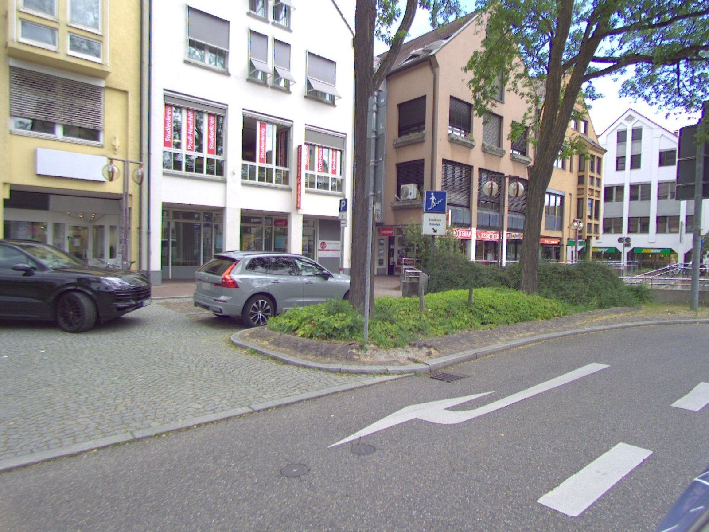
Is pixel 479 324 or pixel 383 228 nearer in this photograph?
pixel 479 324

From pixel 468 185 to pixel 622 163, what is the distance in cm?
3660

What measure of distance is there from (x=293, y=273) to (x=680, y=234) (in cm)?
4767

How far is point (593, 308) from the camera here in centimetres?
1171

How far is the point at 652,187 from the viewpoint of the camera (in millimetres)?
45409

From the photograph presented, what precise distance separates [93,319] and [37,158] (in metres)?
8.43

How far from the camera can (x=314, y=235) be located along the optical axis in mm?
24244

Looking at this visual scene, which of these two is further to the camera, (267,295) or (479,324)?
(267,295)

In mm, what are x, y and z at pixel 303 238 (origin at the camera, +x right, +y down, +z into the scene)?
(-2748, -1454, 23888)

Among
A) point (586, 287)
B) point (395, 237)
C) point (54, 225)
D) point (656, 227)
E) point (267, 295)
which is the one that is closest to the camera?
point (267, 295)

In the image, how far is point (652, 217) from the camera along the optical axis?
1937 inches

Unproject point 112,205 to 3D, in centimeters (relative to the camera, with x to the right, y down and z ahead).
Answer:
(-957, -229, 1737)

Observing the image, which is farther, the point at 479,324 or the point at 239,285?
the point at 239,285

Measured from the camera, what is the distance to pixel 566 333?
8.89 meters

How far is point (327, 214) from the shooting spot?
71.3ft

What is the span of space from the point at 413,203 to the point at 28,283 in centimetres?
1827

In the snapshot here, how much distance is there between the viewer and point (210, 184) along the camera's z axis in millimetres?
17581

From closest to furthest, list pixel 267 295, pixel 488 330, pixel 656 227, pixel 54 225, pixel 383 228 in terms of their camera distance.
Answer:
pixel 488 330 → pixel 267 295 → pixel 54 225 → pixel 383 228 → pixel 656 227

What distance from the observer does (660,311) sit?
12.5 metres

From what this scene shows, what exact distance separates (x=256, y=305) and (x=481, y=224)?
18855 millimetres

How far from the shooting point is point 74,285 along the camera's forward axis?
27.8 feet

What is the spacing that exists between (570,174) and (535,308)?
26674mm

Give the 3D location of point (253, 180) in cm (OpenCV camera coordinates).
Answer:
(-435, -353, 1889)
